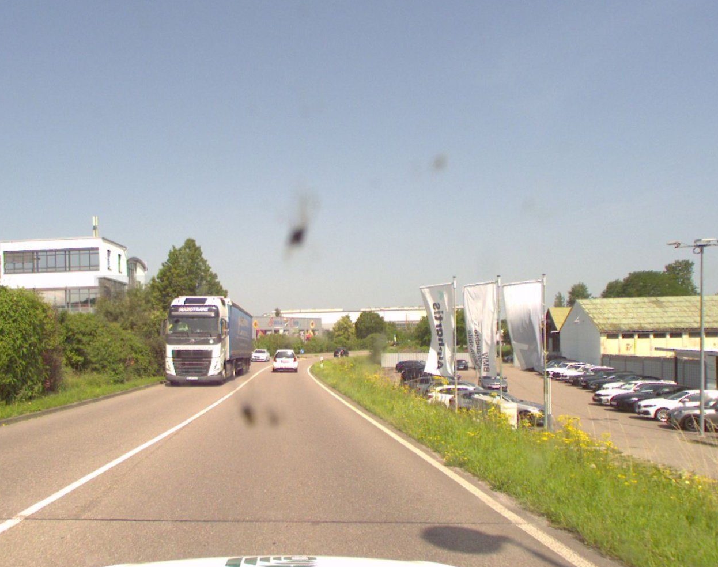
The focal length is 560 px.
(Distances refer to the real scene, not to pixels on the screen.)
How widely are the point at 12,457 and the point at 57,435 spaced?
92.8 inches

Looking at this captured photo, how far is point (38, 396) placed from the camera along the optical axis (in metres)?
14.4

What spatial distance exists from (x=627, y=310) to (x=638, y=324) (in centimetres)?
464

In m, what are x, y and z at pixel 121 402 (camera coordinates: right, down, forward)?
(-7.42, 3.63, 16.14)

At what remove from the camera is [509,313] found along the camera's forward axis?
2292 centimetres

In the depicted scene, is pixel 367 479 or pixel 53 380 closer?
pixel 367 479

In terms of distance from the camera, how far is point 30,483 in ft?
19.2

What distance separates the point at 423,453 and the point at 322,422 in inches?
147

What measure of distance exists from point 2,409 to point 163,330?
53.1ft

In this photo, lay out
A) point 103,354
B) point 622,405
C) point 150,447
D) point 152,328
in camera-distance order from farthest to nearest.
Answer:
point 622,405, point 152,328, point 103,354, point 150,447

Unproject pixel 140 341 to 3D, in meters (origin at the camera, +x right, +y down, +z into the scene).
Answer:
(-10.83, 2.78, 26.01)

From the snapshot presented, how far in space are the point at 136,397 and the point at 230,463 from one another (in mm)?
12219

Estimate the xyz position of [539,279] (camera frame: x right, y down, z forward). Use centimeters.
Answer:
(647, -2, 2253)

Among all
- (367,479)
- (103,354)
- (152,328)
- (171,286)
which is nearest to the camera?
(367,479)

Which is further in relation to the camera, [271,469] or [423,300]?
[423,300]

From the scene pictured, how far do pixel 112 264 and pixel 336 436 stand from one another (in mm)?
58063

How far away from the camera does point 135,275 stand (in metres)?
75.3

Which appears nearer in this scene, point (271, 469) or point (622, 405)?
point (271, 469)

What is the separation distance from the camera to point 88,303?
5670 centimetres

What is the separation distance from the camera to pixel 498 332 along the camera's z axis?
22.2 meters

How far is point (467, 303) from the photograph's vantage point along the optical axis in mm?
23207

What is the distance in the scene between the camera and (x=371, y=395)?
16205mm

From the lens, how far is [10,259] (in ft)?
184
